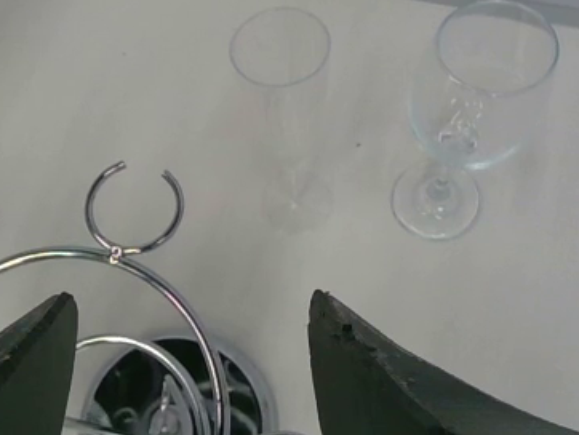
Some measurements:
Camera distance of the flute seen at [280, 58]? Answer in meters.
Approx. 0.369 m
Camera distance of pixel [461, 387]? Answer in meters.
Approx. 0.097 m
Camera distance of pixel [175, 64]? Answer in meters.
Approx. 0.593 m
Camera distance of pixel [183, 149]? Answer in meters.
Approx. 0.556 m
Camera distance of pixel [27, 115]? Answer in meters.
Approx. 0.579 m
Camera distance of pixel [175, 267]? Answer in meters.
Approx. 0.512 m
